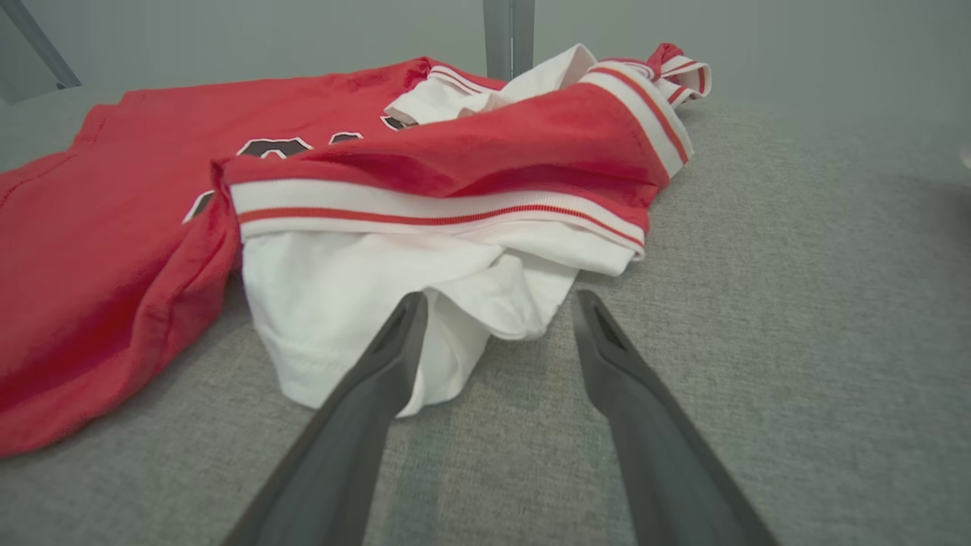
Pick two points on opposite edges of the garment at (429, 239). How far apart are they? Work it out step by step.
Physical size ~ 18.3 cm
Edges: (254, 318), (683, 127)
Size in the image = sqrt((683 - 254)**2 + (318 - 127)**2) = 470 px
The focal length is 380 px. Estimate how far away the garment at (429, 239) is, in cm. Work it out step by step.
Depth = focal length * physical size / size in the image = 380 * 18.3 / 470 = 14.8 cm
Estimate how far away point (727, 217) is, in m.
0.171
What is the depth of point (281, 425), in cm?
11.7
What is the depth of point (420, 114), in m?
0.227
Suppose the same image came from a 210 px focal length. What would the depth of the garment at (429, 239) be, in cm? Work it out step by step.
Depth = focal length * physical size / size in the image = 210 * 18.3 / 470 = 8.2 cm
